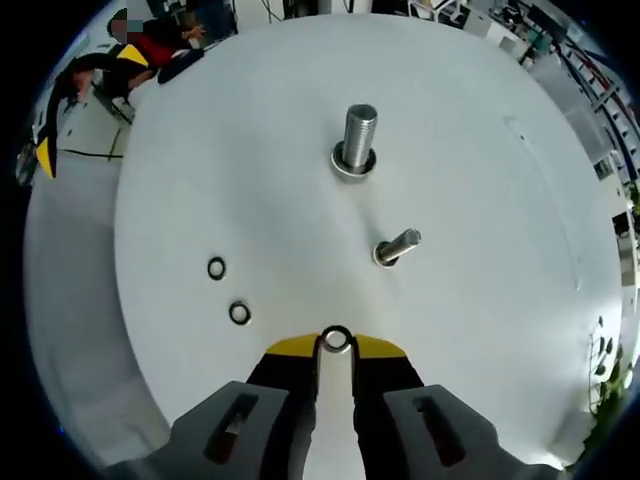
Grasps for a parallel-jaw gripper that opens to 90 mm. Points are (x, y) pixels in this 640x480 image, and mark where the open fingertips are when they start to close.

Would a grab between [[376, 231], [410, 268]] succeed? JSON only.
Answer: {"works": true}

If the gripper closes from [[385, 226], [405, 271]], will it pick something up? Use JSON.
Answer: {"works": true}

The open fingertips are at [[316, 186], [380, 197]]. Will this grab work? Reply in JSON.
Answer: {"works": false, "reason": "misses"}

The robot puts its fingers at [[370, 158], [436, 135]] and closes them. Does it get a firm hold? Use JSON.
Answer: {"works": false, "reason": "finger_hits_object"}

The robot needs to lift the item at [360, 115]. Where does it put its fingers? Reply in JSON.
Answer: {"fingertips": [[328, 140], [385, 150]]}

